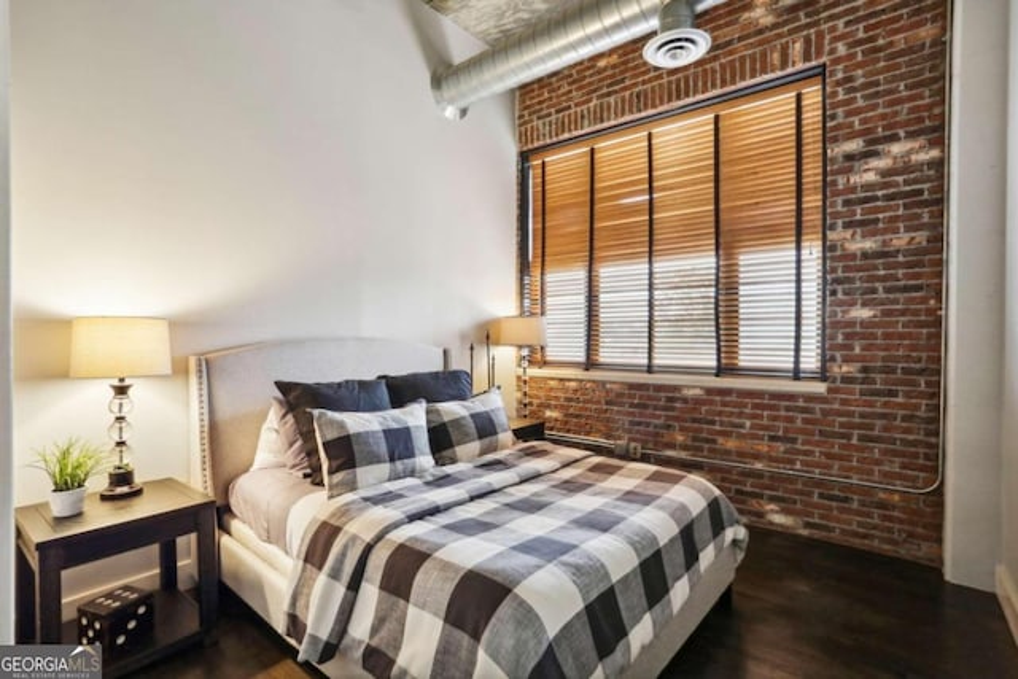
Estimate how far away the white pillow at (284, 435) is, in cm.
246.5
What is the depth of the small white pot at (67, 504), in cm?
187.2
